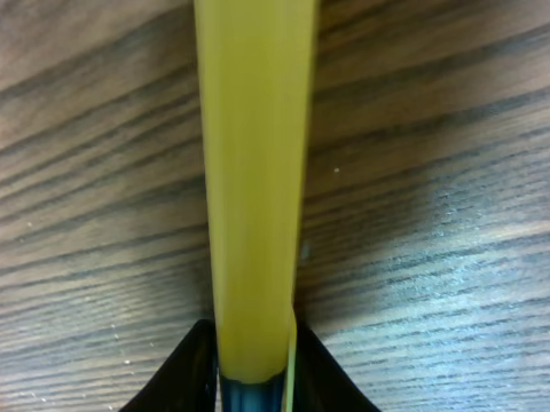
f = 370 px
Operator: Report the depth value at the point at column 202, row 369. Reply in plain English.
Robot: Roughly 71 millimeters from the viewpoint.
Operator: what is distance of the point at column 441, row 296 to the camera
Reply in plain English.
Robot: 86 millimeters or so.
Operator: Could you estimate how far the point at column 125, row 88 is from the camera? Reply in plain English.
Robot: I'd estimate 74 millimeters.
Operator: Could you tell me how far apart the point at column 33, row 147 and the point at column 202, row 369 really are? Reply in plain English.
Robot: Best guess: 63 millimeters.
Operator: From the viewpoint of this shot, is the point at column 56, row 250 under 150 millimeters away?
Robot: Yes
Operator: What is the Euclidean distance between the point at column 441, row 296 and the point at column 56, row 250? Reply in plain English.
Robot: approx 97 millimeters
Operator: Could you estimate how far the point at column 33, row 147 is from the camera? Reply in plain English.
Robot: It's about 83 millimeters away.
